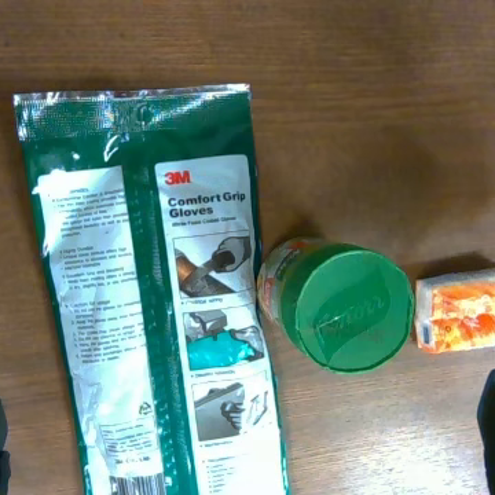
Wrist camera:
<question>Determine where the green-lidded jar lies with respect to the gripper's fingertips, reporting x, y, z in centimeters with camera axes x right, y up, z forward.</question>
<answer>(5.4, 1.0, 13.0)</answer>
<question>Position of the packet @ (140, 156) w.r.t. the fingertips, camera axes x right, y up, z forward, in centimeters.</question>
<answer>(-5.4, 9.0, 17.7)</answer>
